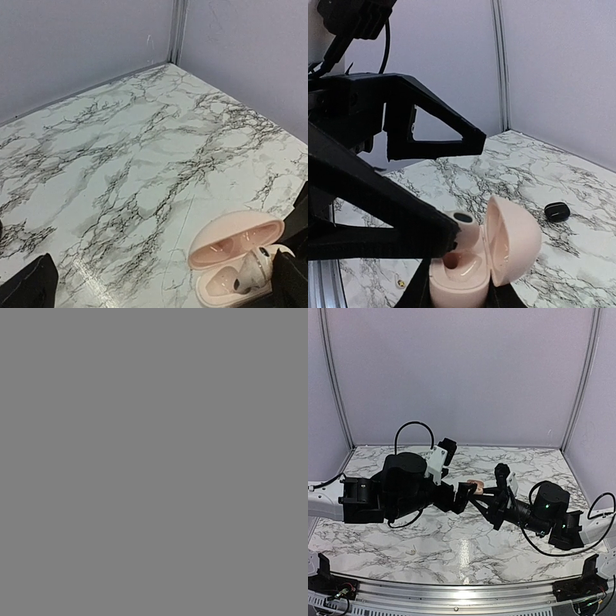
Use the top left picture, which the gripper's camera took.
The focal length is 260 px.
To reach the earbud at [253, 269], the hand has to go right.
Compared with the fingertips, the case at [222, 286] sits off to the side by 0.026 meters to the right.
